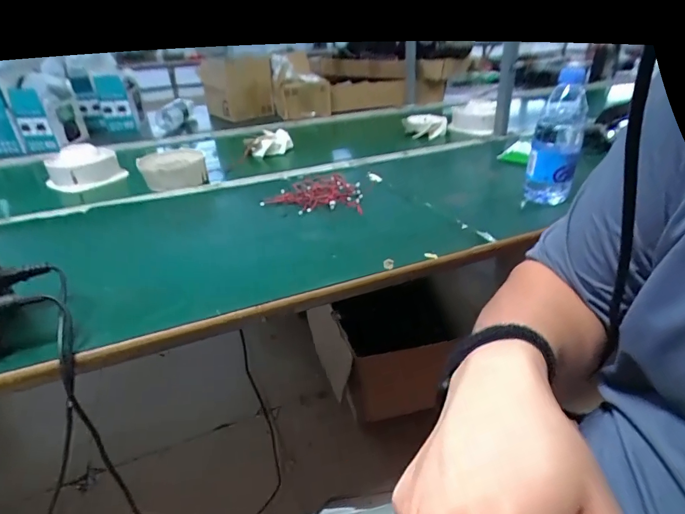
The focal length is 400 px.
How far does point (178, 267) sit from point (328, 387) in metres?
0.675

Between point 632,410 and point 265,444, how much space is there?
2.948ft

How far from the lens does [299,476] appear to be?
1.018 metres

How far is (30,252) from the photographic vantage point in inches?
29.13

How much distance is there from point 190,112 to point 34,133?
0.389 meters

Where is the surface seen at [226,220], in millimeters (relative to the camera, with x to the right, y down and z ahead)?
(-232, -73, 809)

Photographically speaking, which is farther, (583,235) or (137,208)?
(137,208)

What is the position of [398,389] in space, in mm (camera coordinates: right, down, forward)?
(150, 356, 1089)

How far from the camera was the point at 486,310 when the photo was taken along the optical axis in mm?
372

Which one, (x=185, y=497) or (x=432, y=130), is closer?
(x=185, y=497)

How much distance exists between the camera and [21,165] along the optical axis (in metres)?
1.015

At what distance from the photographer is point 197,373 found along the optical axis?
3.379 ft

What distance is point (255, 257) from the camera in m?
0.889

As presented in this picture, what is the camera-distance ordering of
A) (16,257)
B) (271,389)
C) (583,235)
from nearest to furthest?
1. (583,235)
2. (16,257)
3. (271,389)

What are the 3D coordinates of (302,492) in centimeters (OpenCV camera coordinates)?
(-10.0, 58.7, 100.7)

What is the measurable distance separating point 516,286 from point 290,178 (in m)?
0.571

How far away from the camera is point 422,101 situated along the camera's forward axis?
4.667ft

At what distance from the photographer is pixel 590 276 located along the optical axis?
320 mm

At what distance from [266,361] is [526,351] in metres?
1.022

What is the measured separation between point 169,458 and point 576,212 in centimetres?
98.9

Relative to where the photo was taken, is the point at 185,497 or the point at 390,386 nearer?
the point at 185,497

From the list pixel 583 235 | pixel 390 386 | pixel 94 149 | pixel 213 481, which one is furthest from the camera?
pixel 390 386

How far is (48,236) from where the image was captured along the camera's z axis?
0.735 m
